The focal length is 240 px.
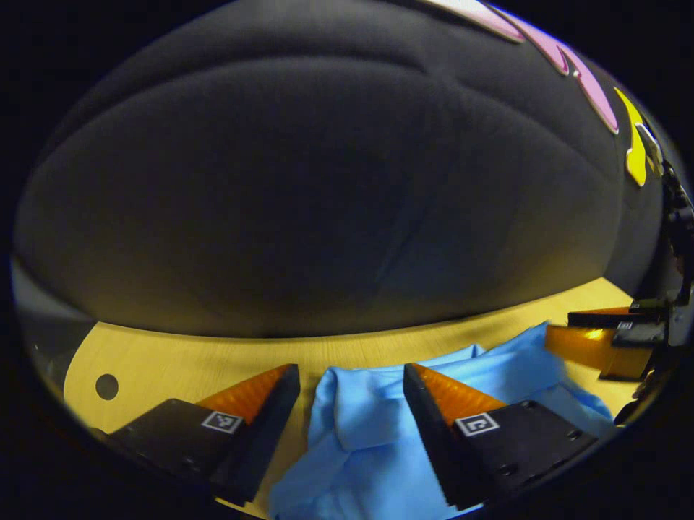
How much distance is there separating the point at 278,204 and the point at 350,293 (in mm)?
118

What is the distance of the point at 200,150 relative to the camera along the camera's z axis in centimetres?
10.0

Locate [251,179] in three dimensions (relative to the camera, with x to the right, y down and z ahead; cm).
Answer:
(-5.6, -5.4, 12.2)

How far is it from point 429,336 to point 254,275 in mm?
256

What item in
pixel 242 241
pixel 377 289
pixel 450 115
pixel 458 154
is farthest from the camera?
pixel 377 289

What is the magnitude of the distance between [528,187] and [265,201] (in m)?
0.205

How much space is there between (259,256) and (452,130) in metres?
0.166

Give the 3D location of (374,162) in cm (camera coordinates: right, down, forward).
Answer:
(1.5, -6.4, 12.4)

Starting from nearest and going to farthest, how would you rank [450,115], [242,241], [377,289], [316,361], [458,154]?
[450,115]
[458,154]
[242,241]
[377,289]
[316,361]

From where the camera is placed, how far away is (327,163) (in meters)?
0.122

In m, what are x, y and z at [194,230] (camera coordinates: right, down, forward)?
(-0.111, -0.024, 0.142)

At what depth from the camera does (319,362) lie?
27.3 centimetres

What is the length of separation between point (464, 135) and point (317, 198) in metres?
0.104

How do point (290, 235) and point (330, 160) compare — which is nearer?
point (330, 160)

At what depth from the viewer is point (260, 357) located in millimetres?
275

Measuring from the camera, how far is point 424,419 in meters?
0.078

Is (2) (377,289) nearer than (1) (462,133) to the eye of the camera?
No

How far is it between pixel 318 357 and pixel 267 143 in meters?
0.276

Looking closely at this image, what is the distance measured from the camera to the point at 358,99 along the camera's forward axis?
0.094 metres

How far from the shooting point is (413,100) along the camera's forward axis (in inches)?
3.74

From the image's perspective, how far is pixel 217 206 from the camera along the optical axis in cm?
13.1

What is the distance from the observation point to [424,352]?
28.3cm

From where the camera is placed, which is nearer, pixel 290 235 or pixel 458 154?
pixel 458 154
